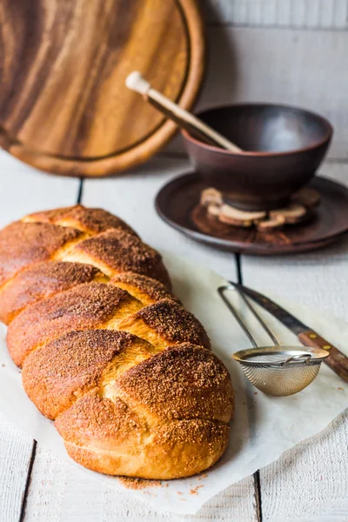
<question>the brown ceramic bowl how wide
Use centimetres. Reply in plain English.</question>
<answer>About 12.8 cm, judging by the image.</answer>
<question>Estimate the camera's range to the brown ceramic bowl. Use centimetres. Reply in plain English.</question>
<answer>Roughly 94.7 cm from the viewpoint.</answer>
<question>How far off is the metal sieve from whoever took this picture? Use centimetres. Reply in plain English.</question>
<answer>The depth is 74.6 cm.</answer>
